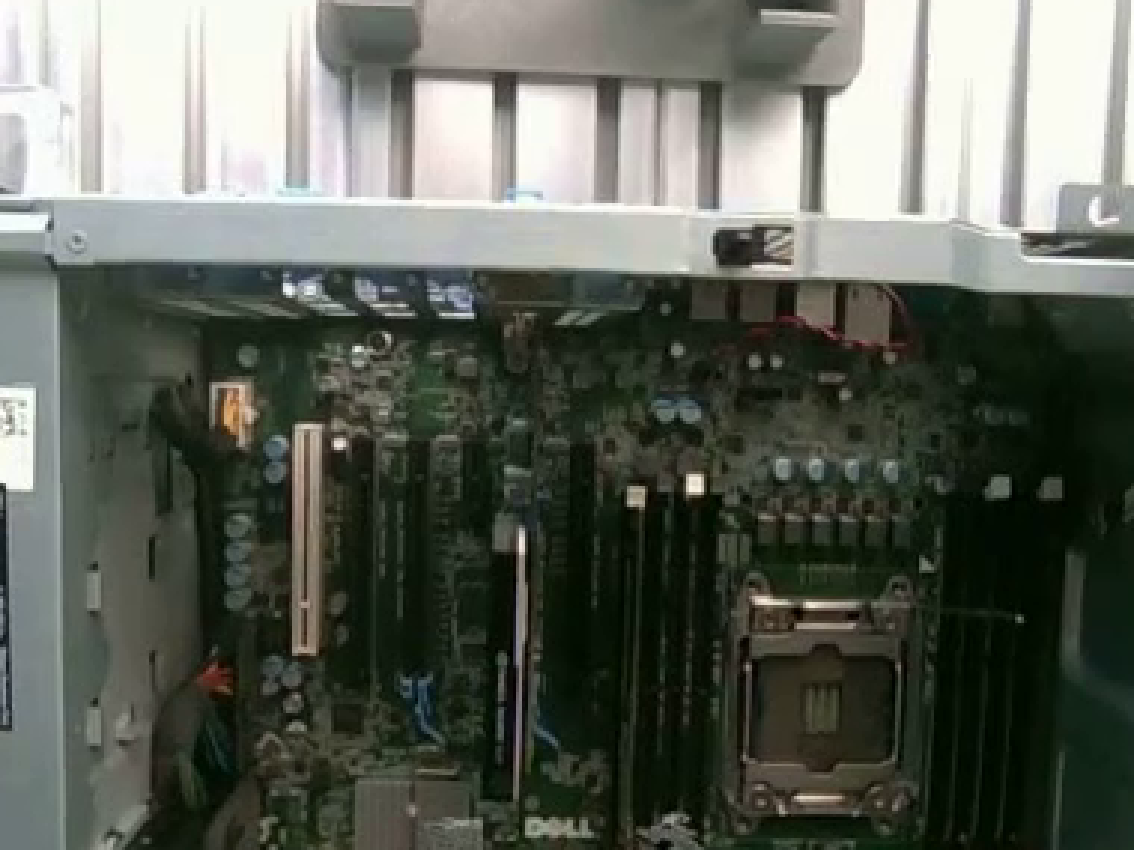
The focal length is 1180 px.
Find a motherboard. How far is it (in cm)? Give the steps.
Location: (583, 580)
Edge pixels: (210, 666), (1045, 666)
Apparent size = 1045 − 210 = 835 px
Real size ≈ 31.7 cm
Depth = focal length × real size / apparent size = 1180 × 31.7 / 835 = 44.8 cm
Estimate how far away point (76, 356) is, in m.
0.307
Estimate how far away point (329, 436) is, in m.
0.437
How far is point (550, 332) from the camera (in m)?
0.440
